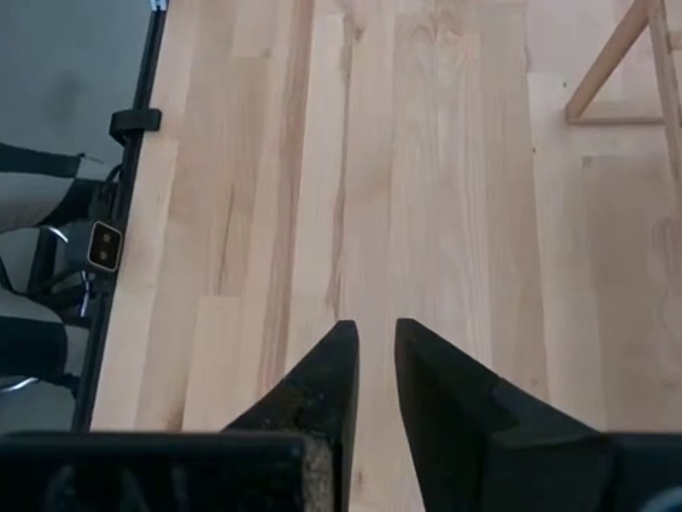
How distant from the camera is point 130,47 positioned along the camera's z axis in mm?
1599

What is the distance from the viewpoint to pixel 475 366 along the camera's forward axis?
79 millimetres

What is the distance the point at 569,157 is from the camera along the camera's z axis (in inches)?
18.01

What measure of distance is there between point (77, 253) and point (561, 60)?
0.527m

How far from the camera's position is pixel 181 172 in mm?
495

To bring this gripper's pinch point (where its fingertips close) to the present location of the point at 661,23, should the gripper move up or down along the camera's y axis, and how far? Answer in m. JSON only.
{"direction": "up", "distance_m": 0.172}

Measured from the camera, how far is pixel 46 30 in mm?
1667

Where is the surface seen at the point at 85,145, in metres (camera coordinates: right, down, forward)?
(-0.856, -0.369, 1.505)

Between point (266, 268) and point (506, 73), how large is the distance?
0.325 meters

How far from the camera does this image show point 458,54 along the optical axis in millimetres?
501

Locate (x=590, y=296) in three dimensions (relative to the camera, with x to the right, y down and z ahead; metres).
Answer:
(0.226, 0.037, 0.420)

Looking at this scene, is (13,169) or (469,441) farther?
(13,169)

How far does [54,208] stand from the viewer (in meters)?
0.780

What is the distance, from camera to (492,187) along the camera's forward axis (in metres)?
0.457

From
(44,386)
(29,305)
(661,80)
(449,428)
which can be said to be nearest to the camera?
(449,428)

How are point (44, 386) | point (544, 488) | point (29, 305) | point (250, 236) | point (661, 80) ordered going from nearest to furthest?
point (544, 488) < point (661, 80) < point (250, 236) < point (29, 305) < point (44, 386)

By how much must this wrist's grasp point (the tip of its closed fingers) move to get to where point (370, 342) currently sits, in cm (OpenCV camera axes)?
(1.9, 6.1, 31.8)

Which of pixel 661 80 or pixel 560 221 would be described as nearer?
pixel 661 80

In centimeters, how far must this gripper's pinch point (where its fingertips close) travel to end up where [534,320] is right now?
35.4

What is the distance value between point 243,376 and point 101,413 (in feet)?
0.475

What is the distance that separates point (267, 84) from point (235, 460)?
0.528 meters

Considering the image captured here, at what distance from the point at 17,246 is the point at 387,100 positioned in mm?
1373

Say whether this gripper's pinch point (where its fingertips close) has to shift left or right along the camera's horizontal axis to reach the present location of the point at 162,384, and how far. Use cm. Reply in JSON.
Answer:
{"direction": "left", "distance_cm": 18.0}

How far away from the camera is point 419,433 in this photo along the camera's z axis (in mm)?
85

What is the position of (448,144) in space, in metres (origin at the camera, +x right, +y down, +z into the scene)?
(0.110, -0.114, 0.474)

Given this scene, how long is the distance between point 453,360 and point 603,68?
0.412m

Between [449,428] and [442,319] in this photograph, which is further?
[442,319]
